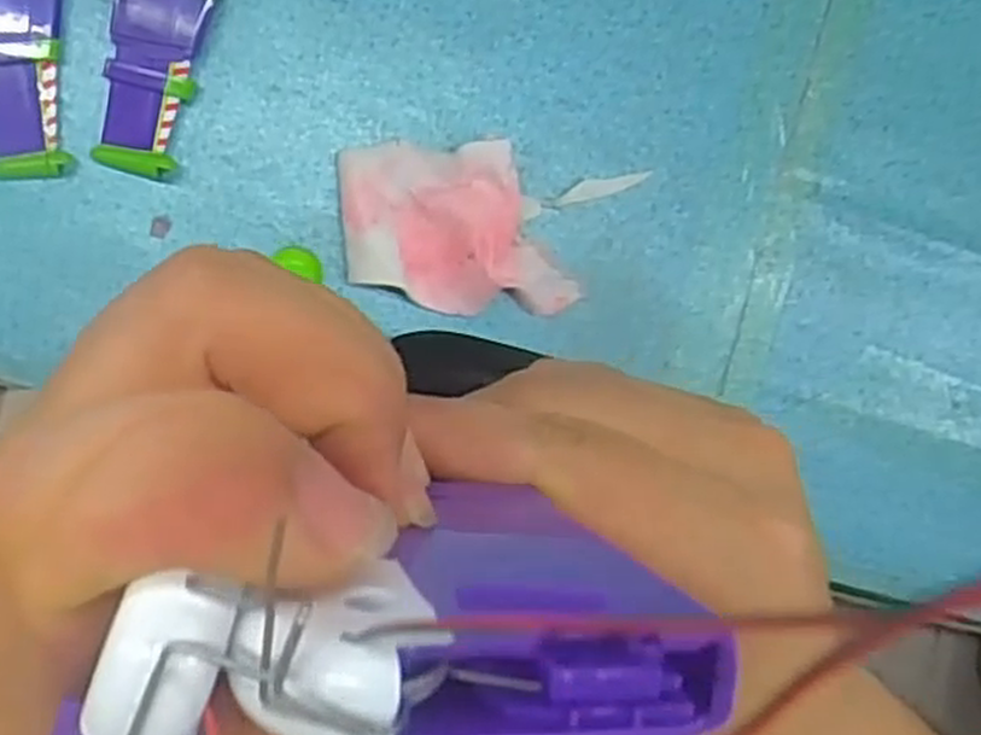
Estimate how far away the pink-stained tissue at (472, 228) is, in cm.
50.2
